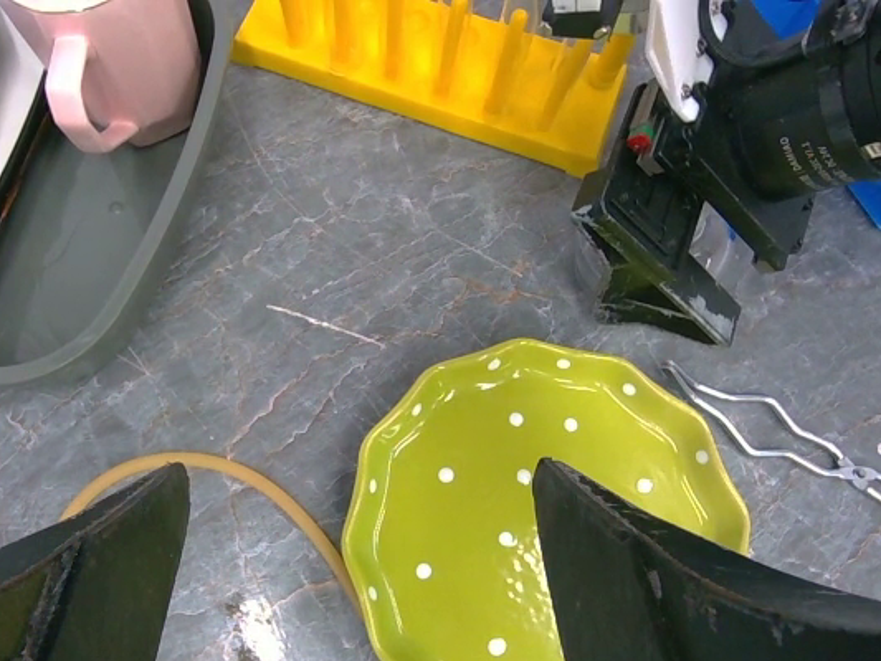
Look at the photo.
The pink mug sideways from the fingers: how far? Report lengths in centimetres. Left by 11.5 centimetres.
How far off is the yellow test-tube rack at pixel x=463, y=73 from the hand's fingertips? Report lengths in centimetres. 32.1 centimetres.
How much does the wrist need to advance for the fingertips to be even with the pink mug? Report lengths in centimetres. 23.8 centimetres.
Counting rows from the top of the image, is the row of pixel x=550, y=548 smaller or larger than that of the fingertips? Larger.
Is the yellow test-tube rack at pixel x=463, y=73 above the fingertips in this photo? Yes.
